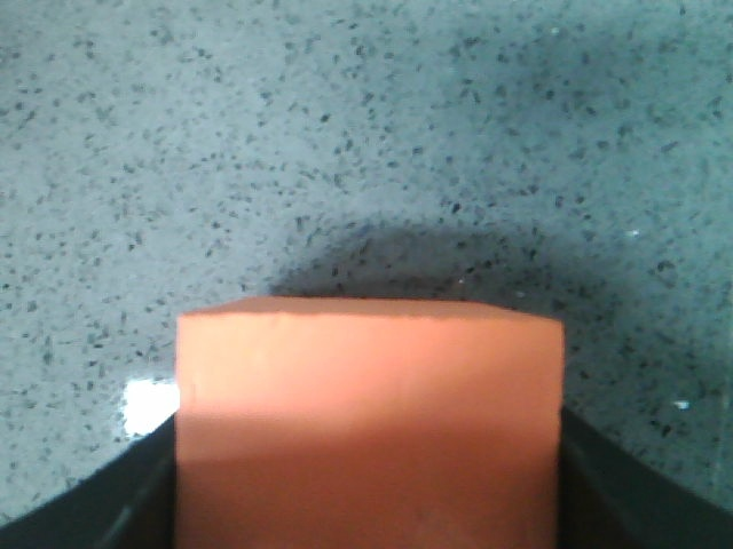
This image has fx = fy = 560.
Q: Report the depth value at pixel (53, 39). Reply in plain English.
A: 159 millimetres.
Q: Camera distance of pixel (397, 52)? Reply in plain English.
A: I'd say 151 millimetres.
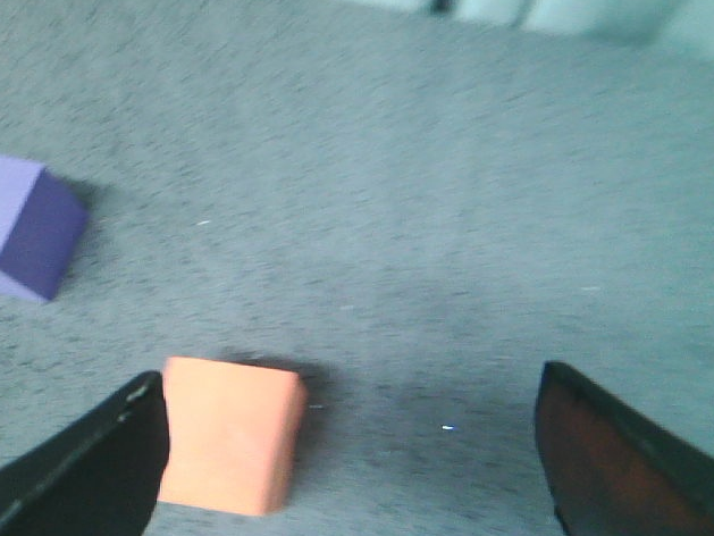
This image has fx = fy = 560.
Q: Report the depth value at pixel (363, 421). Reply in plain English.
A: 310 millimetres.
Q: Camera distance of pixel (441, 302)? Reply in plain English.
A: I'd say 337 millimetres.
